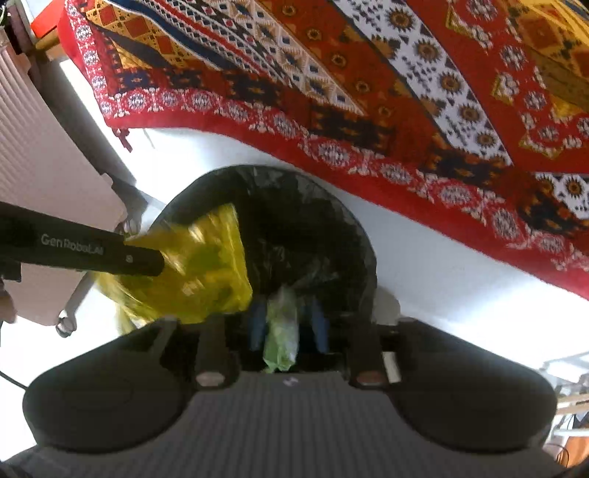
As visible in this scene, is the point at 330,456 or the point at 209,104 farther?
the point at 209,104

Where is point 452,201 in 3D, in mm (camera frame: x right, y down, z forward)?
(133, -27, 199)

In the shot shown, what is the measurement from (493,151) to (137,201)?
0.96 metres

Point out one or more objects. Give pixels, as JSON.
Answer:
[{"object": "pale green wrapper", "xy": [281, 327]}, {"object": "yellow wrapper", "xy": [206, 272]}]

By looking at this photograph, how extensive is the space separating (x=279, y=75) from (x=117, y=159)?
703mm

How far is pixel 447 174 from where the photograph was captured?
0.593ft

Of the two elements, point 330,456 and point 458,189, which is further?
point 458,189

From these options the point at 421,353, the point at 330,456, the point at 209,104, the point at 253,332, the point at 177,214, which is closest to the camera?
the point at 330,456

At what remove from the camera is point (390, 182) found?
0.718ft

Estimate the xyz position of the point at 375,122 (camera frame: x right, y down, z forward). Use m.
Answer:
(0.059, -0.079, 0.176)

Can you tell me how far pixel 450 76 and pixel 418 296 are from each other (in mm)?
400

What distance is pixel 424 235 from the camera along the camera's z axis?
29.3 centimetres

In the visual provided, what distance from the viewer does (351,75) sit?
0.15 m

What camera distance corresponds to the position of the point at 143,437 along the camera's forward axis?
0.03 metres

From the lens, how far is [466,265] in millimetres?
297

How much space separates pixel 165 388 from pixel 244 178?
317 millimetres

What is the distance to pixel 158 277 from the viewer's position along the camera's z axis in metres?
0.20

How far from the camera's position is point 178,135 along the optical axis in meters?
0.40
